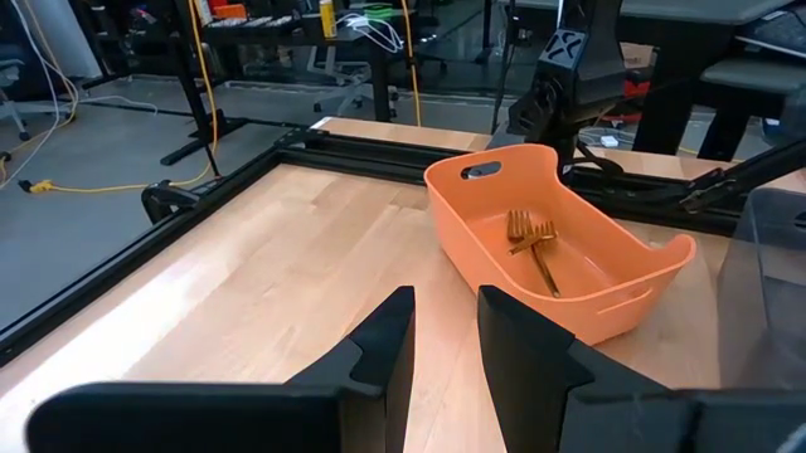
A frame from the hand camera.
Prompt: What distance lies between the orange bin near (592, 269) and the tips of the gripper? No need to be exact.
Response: 31 centimeters.

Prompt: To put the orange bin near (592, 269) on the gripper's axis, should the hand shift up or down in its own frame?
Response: Down.

